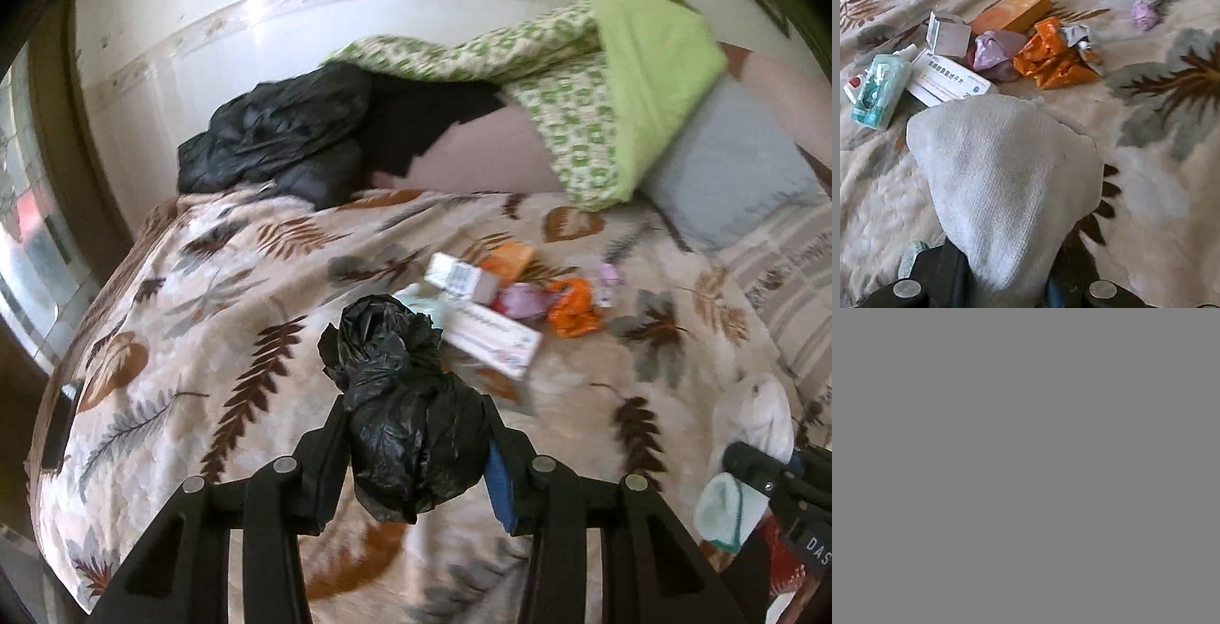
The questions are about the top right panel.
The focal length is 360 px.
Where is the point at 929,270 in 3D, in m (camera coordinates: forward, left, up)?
(0.087, 0.025, -0.031)

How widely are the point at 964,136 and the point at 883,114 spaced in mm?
265

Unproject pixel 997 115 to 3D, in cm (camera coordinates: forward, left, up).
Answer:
(10.1, 0.9, 1.1)

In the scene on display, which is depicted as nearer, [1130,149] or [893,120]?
[1130,149]

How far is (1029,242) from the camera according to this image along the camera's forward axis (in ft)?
0.30

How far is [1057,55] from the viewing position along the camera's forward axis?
298mm

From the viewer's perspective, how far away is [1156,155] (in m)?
0.25

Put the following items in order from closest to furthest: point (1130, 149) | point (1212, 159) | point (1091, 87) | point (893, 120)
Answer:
point (1212, 159) < point (1130, 149) < point (1091, 87) < point (893, 120)

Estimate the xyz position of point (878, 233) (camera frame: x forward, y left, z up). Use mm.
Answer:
(260, 116, -64)

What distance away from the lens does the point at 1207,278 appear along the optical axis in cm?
18.3

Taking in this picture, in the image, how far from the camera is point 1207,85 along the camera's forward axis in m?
0.27

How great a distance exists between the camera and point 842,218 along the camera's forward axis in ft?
0.90

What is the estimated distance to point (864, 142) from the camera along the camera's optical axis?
1.092ft

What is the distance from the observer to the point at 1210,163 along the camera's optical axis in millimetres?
231

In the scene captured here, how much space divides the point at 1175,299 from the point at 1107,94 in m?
0.18

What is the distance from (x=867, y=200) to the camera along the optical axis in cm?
28.6

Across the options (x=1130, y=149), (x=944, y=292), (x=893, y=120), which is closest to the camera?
(x=944, y=292)

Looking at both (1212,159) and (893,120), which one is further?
(893,120)

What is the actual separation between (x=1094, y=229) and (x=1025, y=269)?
14.1cm

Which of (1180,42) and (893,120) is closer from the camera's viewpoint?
(1180,42)

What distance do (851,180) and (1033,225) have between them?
0.876 ft

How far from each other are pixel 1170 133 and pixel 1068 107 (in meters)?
0.09

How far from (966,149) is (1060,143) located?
2.8 centimetres
